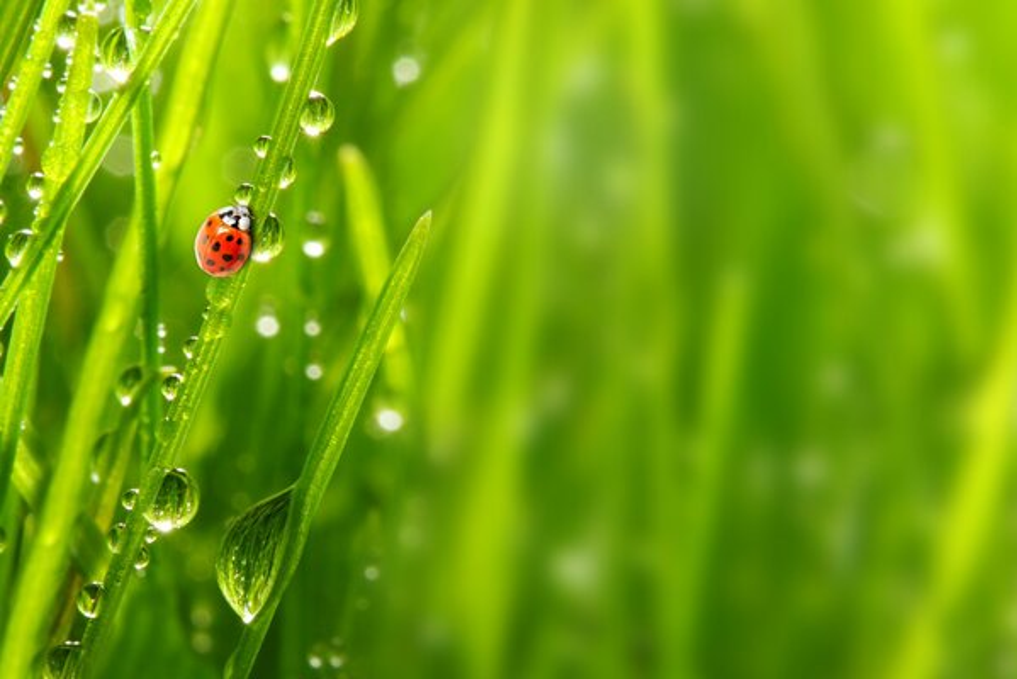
[INFO] depth of the point at <338, 340>: 220 mm
[INFO] depth of the ladybug's red shell: 164 mm
[INFO] depth of the water droplet on grass at pixel <253, 555>: 158 mm
[INFO] depth of the point at <46, 549>: 153 mm
[INFO] depth of the point at <374, 499>: 210 mm
[INFO] depth of the point at <386, 435>: 213 mm
